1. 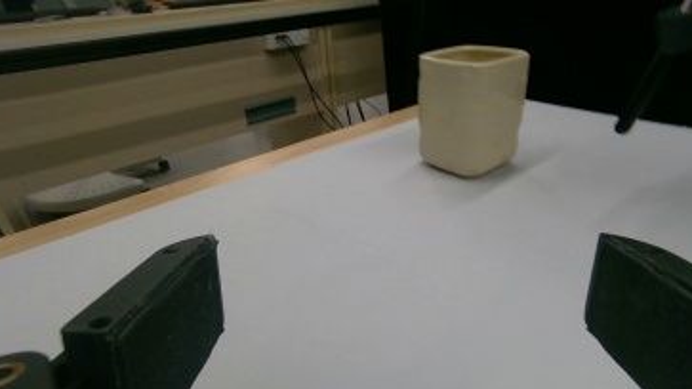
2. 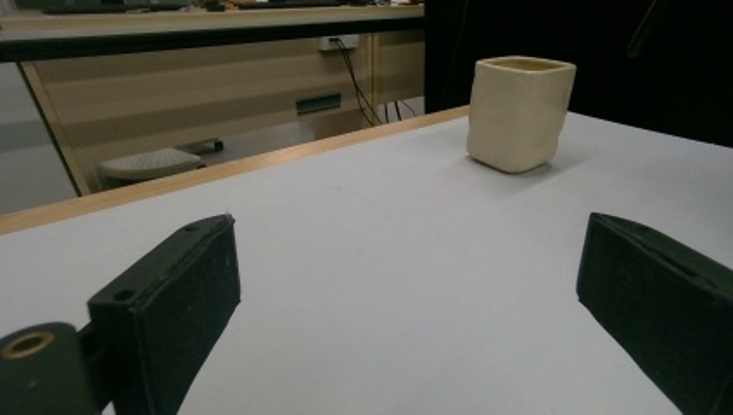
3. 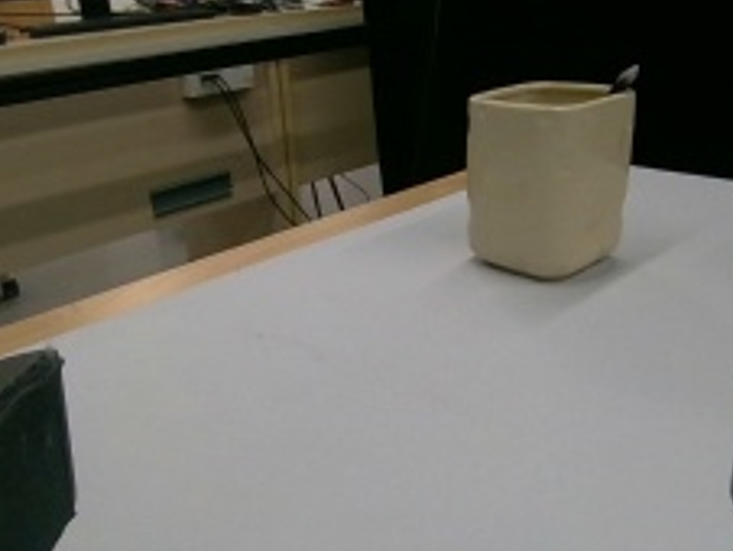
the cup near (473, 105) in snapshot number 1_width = 94 millimetres
